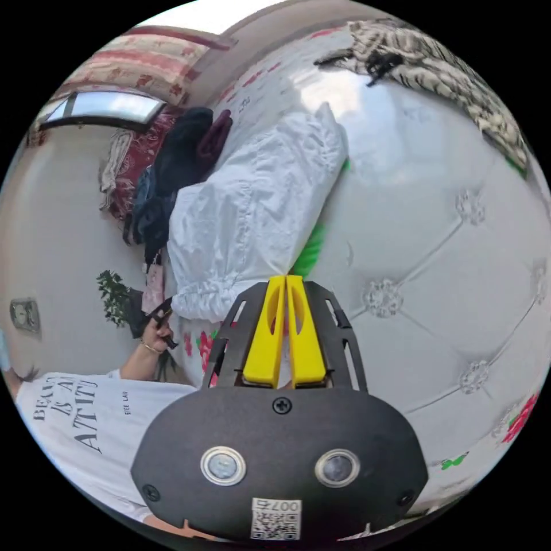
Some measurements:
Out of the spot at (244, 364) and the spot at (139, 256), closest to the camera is the spot at (244, 364).
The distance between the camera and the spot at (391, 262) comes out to 12.5 cm.
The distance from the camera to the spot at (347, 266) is 15.4 cm.
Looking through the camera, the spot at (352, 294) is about 14.8 cm away.
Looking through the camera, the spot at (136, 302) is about 103.6 cm away.
